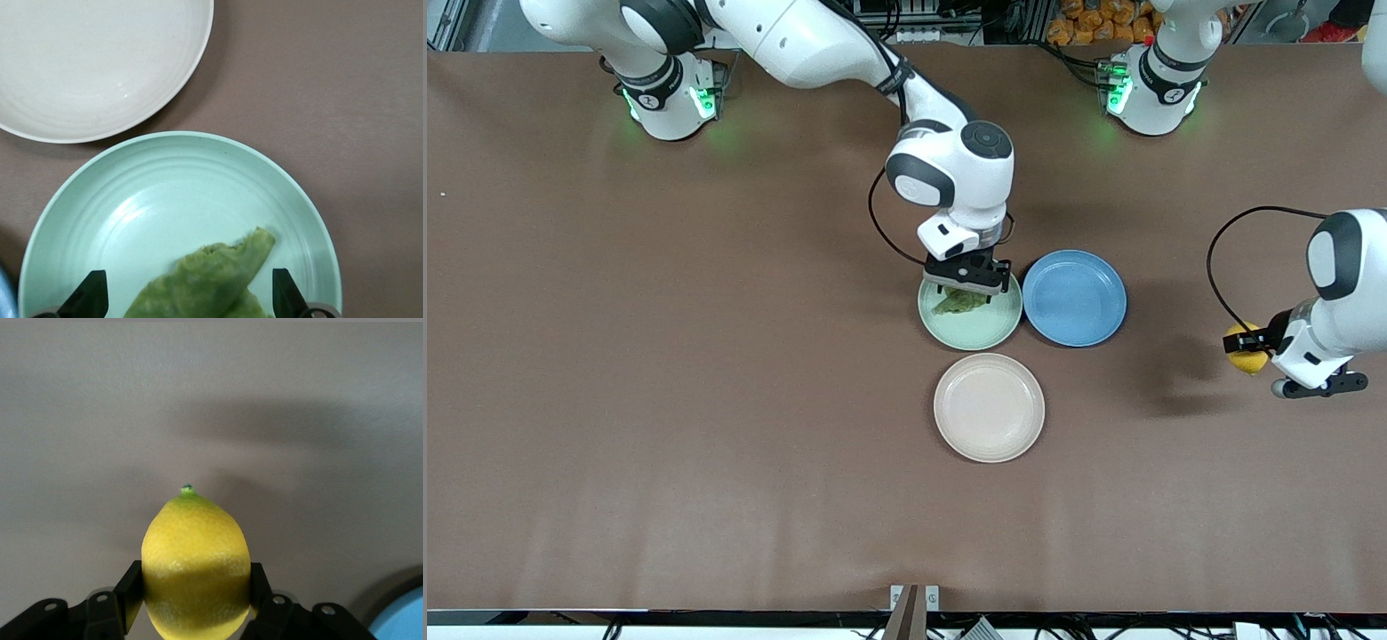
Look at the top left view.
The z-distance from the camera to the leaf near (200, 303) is 16.7 cm.
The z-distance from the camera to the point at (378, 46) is 22.4 cm.
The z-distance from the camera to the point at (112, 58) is 21.7 cm.
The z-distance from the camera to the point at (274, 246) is 19.1 cm.
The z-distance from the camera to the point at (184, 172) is 19.8 cm.
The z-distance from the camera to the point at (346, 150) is 21.2 cm.
